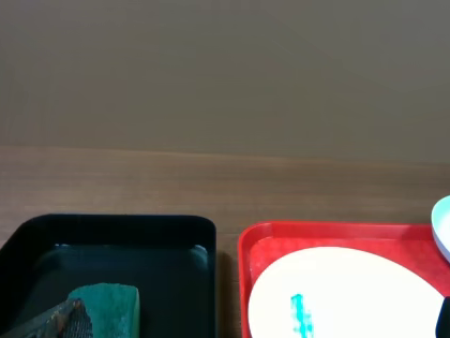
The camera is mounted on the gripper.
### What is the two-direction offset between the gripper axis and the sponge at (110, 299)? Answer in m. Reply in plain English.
In the gripper frame, pointing the fingers straight at the sponge at (110, 299) calls for a shift of 0.120m left and 0.121m down.

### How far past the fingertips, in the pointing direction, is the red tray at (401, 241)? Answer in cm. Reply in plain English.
The along-axis distance from the fingertips to the red tray at (401, 241) works out to 28.7cm.

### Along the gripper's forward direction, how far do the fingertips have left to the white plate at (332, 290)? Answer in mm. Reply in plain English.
Ignoring sideways offset, the white plate at (332, 290) is ahead of the fingertips along the tool axis by 193mm.

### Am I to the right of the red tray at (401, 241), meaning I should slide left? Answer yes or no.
no

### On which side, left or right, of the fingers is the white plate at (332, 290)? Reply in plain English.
To line up with the white plate at (332, 290), the gripper must shift right.

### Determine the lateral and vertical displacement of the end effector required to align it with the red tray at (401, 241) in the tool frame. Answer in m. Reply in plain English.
The alignment correction needed for the red tray at (401, 241) in the gripper's own frame is 0.166m right and 0.168m down.

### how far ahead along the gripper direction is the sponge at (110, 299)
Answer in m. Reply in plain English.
The approach depth from the fingertips to the sponge at (110, 299) is about 0.135m.

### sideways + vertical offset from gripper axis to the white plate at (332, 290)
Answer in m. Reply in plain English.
The alignment correction needed for the white plate at (332, 290) in the gripper's frame is 0.066m right and 0.161m down.

